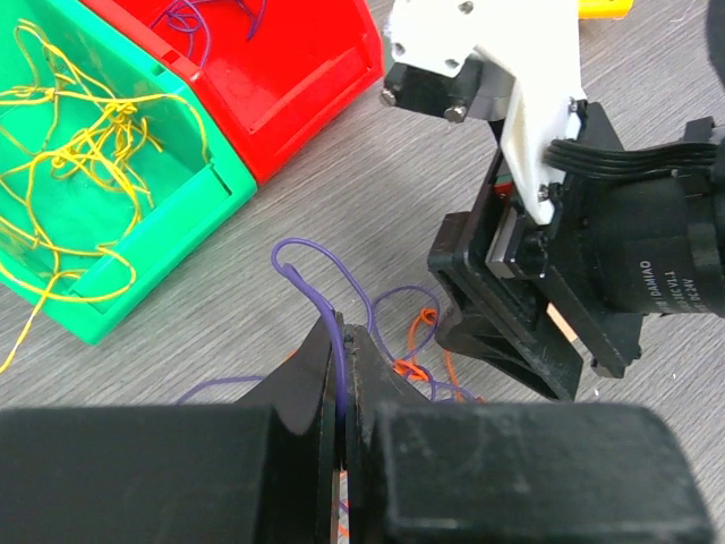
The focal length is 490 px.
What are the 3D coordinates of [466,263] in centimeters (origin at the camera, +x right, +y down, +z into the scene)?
(3.2, -0.3, 15.2)

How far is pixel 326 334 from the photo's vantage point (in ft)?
0.416

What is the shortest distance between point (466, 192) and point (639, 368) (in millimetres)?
146

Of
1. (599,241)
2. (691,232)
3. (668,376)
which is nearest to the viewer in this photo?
(691,232)

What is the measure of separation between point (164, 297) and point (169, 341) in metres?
0.026

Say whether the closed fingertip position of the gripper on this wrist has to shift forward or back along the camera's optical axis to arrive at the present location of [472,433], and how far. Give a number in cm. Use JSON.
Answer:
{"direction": "back", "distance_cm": 11.6}

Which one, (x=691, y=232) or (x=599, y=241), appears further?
(x=599, y=241)

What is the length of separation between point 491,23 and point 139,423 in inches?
4.83

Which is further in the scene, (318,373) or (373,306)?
(373,306)

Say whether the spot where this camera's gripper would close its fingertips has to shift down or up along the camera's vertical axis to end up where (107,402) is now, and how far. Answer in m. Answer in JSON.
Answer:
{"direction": "down", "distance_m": 0.050}

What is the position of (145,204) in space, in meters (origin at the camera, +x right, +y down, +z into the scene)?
(-0.130, -0.040, 0.290)

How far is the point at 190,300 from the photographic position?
0.907ft

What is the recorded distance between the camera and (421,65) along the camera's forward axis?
129 mm

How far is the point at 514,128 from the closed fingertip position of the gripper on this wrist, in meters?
0.077

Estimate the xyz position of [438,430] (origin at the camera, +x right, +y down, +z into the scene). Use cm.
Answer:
(0.5, 1.1, 3.5)

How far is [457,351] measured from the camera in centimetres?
25.4

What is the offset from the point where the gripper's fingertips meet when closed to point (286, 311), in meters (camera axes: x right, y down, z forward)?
(-0.038, 0.004, 0.130)

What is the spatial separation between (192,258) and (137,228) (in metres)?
0.049

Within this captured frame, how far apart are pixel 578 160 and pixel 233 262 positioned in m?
0.200

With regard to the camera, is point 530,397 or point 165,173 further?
point 165,173

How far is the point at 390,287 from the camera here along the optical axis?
29.0cm

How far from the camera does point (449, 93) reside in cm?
13.4

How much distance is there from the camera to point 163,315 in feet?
0.894

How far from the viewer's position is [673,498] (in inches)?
1.22

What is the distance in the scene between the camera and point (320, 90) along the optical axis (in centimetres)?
28.7

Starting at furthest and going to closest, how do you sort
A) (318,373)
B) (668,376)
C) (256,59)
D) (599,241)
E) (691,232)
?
(256,59)
(668,376)
(599,241)
(691,232)
(318,373)

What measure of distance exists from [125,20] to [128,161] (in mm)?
87
